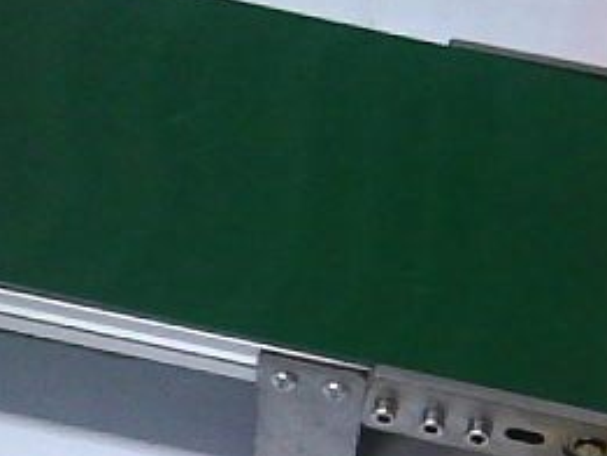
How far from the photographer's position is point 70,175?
371 mm

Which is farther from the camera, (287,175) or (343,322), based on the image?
(287,175)

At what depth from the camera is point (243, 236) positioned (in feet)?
1.18

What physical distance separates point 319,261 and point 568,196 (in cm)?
8.9

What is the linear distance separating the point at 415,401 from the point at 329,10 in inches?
10.47

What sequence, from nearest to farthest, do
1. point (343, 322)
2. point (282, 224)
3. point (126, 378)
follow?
point (343, 322), point (282, 224), point (126, 378)

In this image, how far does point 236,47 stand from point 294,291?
110 mm

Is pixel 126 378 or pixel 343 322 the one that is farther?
pixel 126 378

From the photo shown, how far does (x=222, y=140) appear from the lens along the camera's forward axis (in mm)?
385

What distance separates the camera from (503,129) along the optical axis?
0.40 metres

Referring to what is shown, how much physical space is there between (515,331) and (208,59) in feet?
0.49

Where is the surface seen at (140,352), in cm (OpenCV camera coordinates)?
(-4.8, 3.7, 34.3)

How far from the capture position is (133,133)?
384 mm

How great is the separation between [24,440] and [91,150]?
0.10 meters

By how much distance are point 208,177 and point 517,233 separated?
10.1 centimetres

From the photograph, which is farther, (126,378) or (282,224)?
(126,378)

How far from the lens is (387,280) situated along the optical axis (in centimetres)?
35.0

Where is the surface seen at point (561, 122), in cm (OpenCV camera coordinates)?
(9.1, -3.7, 40.0)

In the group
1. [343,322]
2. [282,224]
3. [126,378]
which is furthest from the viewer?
[126,378]

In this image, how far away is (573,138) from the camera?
1.297ft

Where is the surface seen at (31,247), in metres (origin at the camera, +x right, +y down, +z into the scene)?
(-0.081, 0.006, 0.351)

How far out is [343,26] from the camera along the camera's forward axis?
16.80 inches

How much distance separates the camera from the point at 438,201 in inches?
14.66
